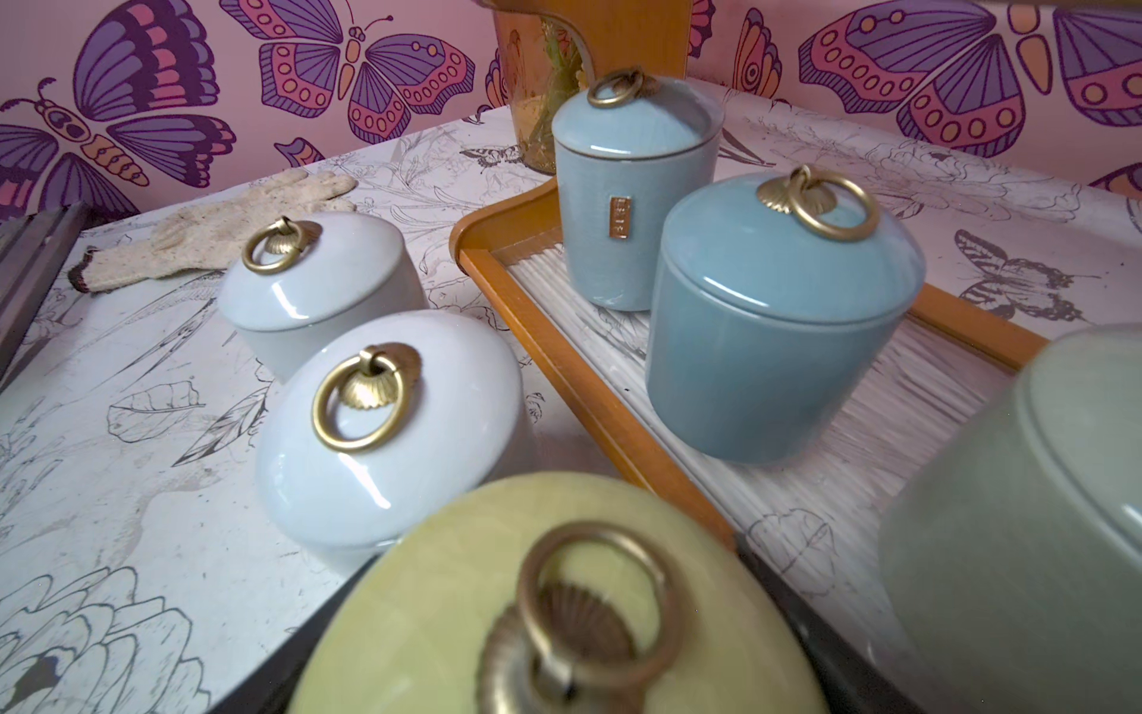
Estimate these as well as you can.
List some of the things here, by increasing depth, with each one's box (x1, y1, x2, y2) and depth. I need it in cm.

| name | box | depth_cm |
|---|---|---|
| white ceramic jar | [256, 311, 536, 575] | 10.1 |
| blue ceramic jar | [647, 167, 925, 464] | 11.0 |
| white ceramic jar | [218, 212, 428, 381] | 14.9 |
| wooden tray | [450, 180, 1046, 714] | 15.8 |
| blue ceramic jar | [552, 70, 724, 311] | 16.9 |
| amber glass vase | [495, 12, 586, 174] | 33.3 |
| beige work glove | [68, 168, 357, 292] | 33.9 |

